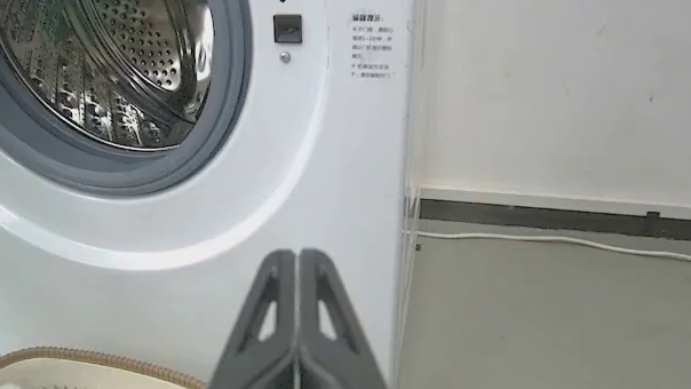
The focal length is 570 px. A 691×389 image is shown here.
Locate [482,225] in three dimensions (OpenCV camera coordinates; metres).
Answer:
(0.255, 0.060, 1.095)

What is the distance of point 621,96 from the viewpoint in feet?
3.120

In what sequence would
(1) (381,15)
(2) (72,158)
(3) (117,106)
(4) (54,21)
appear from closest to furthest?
(1) (381,15), (2) (72,158), (4) (54,21), (3) (117,106)

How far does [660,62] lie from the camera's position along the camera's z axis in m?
0.917

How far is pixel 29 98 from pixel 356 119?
394 mm

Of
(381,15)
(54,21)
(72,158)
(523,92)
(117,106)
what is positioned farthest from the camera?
(523,92)

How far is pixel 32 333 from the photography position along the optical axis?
0.673 m

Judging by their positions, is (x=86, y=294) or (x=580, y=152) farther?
(x=580, y=152)

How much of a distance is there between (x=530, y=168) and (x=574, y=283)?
21.4cm

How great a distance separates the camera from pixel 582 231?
1.069 meters

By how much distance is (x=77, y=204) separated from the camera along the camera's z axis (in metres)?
0.579

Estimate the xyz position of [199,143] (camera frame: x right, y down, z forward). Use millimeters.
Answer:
(-134, -48, 513)

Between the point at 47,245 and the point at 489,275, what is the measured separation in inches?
27.27

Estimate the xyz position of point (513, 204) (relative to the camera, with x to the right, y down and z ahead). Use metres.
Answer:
(0.303, 0.018, 1.069)

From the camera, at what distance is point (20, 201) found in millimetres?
592

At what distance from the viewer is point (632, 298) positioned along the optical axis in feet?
3.017

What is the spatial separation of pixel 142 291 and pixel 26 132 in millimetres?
208

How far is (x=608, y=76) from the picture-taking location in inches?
37.00

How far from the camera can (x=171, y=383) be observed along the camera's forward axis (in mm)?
566

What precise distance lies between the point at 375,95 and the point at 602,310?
637 mm

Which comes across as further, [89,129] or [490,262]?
[490,262]

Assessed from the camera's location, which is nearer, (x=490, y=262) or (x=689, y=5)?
(x=689, y=5)

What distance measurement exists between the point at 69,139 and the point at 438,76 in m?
0.611
